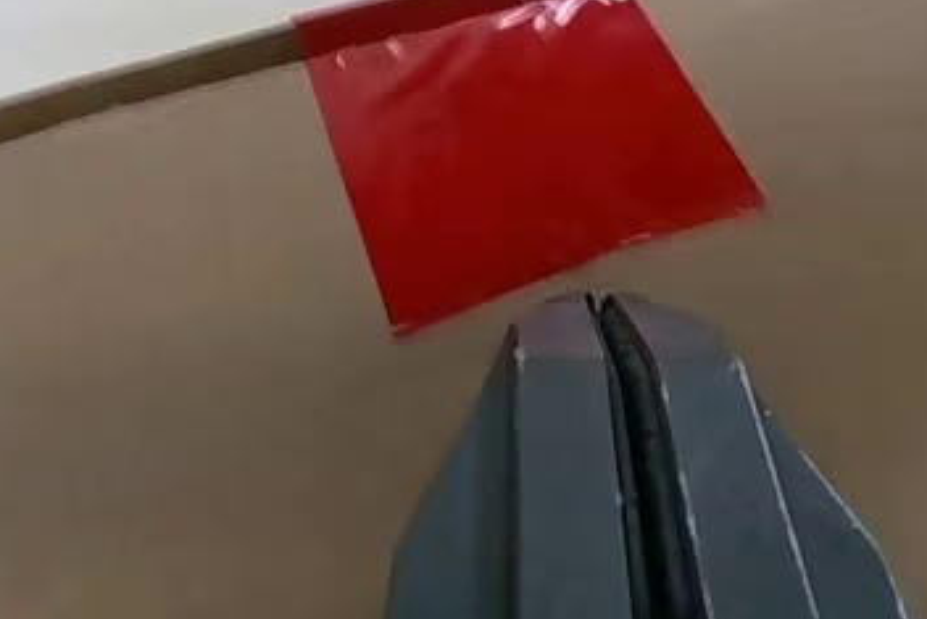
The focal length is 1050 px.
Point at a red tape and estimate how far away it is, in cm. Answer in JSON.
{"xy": [517, 130], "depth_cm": 13.1}
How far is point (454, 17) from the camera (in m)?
0.144
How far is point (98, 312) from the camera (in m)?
0.115
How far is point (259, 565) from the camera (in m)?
0.096
